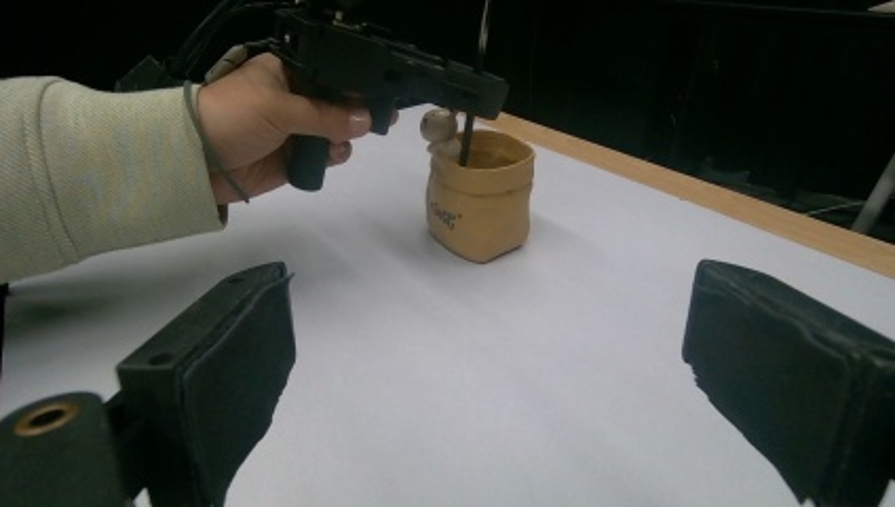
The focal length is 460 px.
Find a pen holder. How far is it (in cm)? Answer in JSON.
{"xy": [480, 193], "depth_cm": 31.2}
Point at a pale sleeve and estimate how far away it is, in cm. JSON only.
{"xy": [104, 174], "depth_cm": 24.8}
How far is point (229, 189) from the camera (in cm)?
29.0
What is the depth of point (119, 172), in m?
0.250
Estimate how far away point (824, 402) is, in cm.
6.3
